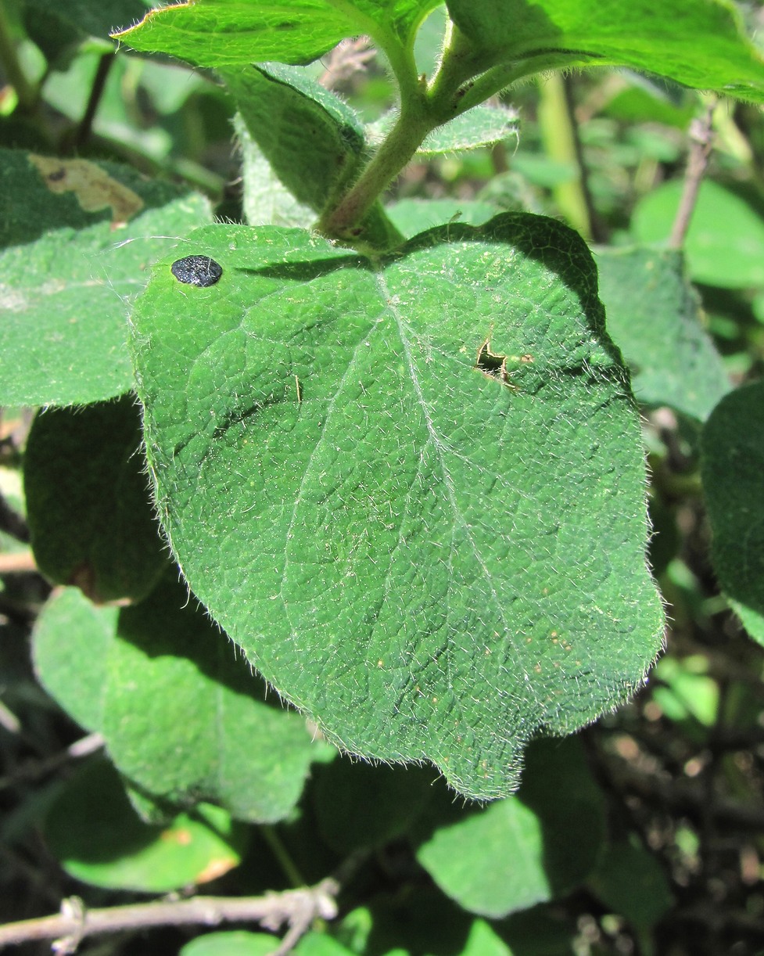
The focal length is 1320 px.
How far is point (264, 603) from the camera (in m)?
0.10
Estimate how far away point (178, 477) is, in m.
0.10
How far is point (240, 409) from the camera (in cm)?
9.9
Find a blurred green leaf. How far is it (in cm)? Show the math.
Pixel: (175, 702)
Edges: (46, 608), (298, 795)
Span in the image = sqrt((298 - 46)^2 + (795 - 608)^2) = 314 px
Real span ≈ 3.1 cm
Depth = focal length * real span / span in the image = 1320 * 3.1 / 314 = 13.0 cm
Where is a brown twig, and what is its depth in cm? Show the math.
Pixel: (694, 173)
Edges: (676, 248), (712, 102)
Span in the image = sqrt((712 - 676)^2 + (248 - 102)^2) = 150 px
Real span ≈ 2.0 cm
Depth = focal length * real span / span in the image = 1320 * 2.0 / 150 = 17.6 cm
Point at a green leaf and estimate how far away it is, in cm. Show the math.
Pixel: (405, 483)
Edges: (238, 229), (572, 727)
Span in the image = sqrt((572 - 238)^2 + (727 - 229)^2) = 600 px
Real span ≈ 4.6 cm
Depth = focal length * real span / span in the image = 1320 * 4.6 / 600 = 10.1 cm
